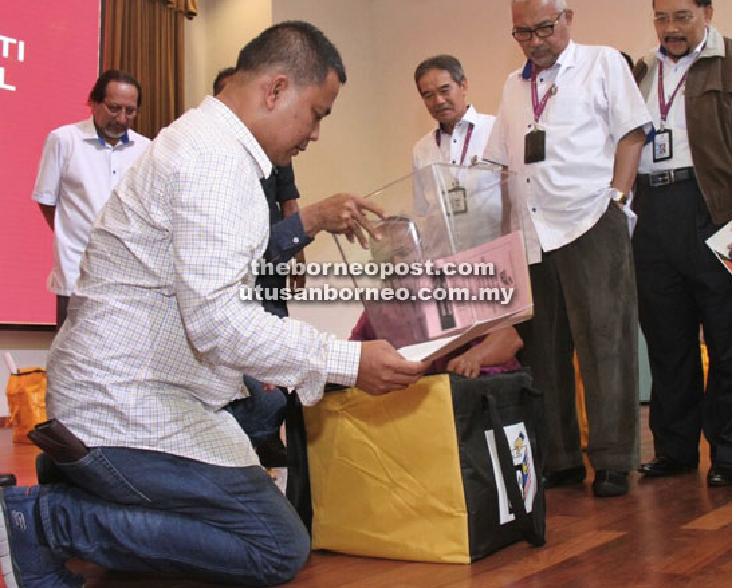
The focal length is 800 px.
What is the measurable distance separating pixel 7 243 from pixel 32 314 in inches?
17.4

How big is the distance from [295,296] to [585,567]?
42.2 inches

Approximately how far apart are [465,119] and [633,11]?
274cm

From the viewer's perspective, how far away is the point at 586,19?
204 inches

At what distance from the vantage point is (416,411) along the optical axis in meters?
1.50

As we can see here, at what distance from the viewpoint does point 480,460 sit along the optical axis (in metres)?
1.49

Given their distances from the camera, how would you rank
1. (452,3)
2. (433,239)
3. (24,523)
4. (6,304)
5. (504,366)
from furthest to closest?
(452,3)
(6,304)
(504,366)
(433,239)
(24,523)

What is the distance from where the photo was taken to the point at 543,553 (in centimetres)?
150

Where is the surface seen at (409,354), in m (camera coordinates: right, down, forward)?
(0.08, 0.11, 1.42)

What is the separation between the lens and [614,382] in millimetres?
2156

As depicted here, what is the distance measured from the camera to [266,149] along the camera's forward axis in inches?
56.9

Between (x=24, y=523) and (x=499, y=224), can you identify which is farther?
(x=499, y=224)

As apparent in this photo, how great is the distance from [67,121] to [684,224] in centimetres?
389

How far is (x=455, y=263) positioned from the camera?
1.54 meters

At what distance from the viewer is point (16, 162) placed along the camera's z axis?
4663mm

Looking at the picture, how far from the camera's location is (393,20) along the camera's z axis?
631 centimetres

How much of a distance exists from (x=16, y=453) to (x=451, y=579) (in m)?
2.63

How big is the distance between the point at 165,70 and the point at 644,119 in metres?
3.98

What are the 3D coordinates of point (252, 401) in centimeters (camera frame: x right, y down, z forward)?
(-26, 25, 186)

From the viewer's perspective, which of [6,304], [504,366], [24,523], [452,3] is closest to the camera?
[24,523]

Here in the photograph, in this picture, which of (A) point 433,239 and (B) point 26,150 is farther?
(B) point 26,150

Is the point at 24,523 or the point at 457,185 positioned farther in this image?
the point at 457,185

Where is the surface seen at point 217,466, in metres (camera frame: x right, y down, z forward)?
(-0.25, 0.29, 1.37)
